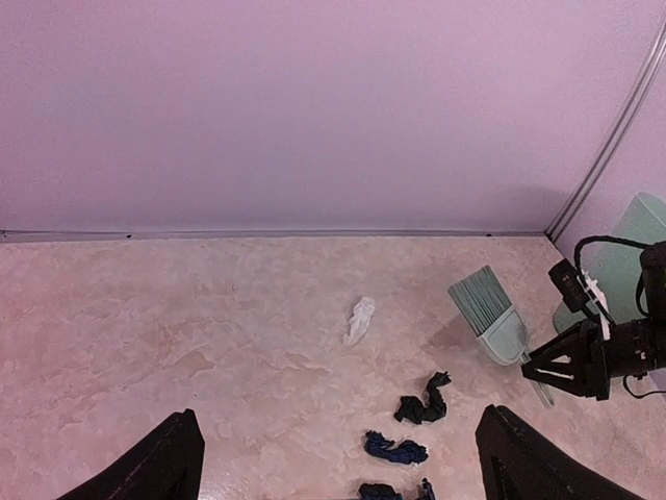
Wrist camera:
- depth from camera for the point at 233,118
Measure in millimeters.
- 417 millimeters.
- please estimate depth for the point at 127,220
Measure in millimeters.
- 465 millimeters.
- Let me know the depth of the point at 543,282. Measure in millimeters.
- 630 millimeters.
- Distance of the point at 109,108 from the lens, in millimeters?
- 352 millimeters.
- what is distance between the point at 127,220 and the point at 354,466
Measure in millimeters.
- 428 millimeters.
- I want the depth gap: how far behind the point at 354,466 is the point at 565,238, in millimeters?
- 490 millimeters.
